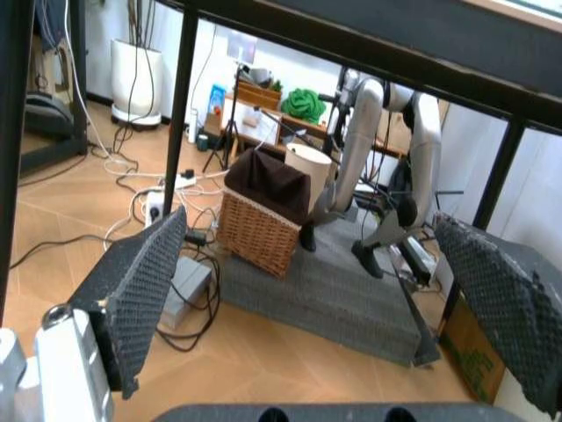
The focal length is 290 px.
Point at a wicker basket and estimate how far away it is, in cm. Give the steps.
Position in the image: (255, 232)
Opposite edges: (221, 214), (292, 253)
Size in pixels = sqrt((292 - 221)**2 + (253 - 214)**2) = 81 px
Actual size ~ 28.9 cm
Distance = focal length * actual size / size in pixels = 290 * 28.9 / 81 = 103.5 cm
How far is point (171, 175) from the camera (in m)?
1.105
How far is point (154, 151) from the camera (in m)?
2.125
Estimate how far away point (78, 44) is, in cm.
152.4
